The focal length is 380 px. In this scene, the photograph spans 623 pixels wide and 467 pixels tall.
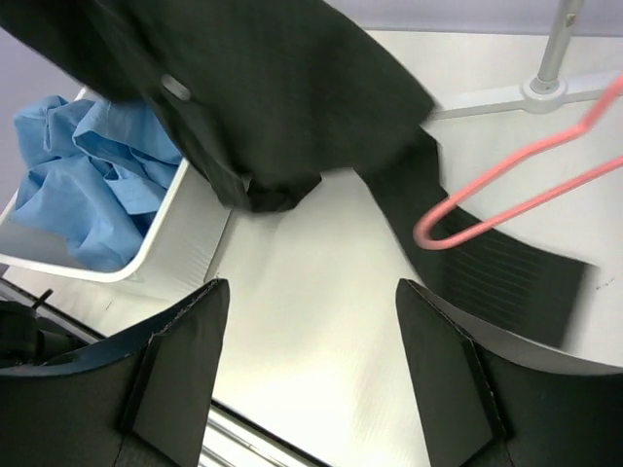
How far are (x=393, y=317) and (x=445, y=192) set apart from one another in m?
0.188

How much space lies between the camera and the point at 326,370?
473 millimetres

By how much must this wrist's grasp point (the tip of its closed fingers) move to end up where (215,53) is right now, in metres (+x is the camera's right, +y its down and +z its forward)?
(-0.080, -0.171, 0.162)

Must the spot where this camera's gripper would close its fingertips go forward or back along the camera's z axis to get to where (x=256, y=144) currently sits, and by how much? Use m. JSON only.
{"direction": "forward", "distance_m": 0.233}

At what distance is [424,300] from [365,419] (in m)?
0.374

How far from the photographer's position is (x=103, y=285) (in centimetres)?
62.8

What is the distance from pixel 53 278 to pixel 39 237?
0.158m

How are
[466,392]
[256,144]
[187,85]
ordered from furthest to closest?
[256,144] → [187,85] → [466,392]

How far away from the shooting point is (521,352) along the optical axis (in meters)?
0.077

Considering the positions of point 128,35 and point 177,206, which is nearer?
point 128,35

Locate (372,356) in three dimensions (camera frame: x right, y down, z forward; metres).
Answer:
(0.070, 0.145, 0.465)

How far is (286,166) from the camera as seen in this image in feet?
1.301

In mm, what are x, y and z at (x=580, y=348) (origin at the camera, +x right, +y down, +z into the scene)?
(286, 120, 406)

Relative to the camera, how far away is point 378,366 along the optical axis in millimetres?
458

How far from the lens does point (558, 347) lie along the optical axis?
40.8 cm

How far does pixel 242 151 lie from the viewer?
396 millimetres

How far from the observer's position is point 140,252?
0.422 meters

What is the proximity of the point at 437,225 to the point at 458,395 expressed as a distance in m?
0.435

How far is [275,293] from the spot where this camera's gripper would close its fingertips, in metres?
0.399

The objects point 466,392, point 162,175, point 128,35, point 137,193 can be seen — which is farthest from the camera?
point 162,175

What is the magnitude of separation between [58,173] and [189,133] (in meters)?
0.182

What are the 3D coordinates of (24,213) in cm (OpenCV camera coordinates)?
(-35.5, -2.9, 46.0)

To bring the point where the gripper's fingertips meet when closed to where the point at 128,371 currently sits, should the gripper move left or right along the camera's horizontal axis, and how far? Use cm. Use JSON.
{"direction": "left", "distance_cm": 3.3}

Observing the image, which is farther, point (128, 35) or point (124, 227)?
point (124, 227)

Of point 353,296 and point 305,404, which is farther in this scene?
point 353,296

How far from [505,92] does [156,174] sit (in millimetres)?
510

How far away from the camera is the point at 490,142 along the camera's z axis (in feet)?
1.809
